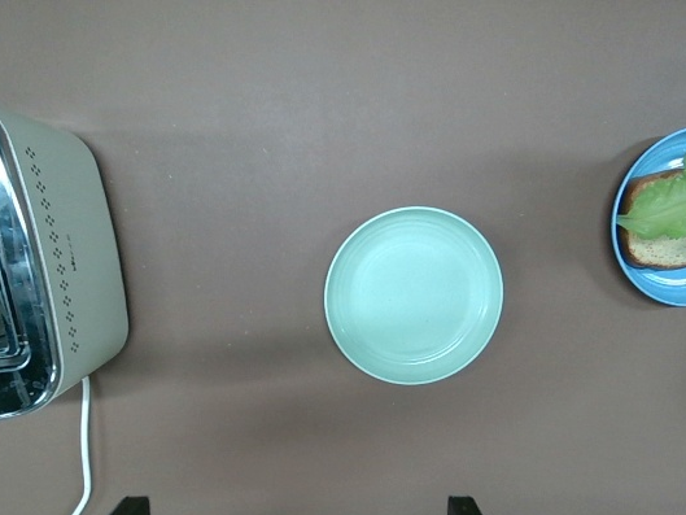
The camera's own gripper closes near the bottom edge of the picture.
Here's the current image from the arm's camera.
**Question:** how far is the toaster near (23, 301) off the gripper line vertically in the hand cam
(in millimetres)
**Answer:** up: 55

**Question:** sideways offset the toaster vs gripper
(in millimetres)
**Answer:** left: 224

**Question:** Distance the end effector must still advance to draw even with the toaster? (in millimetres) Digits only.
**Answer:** 220

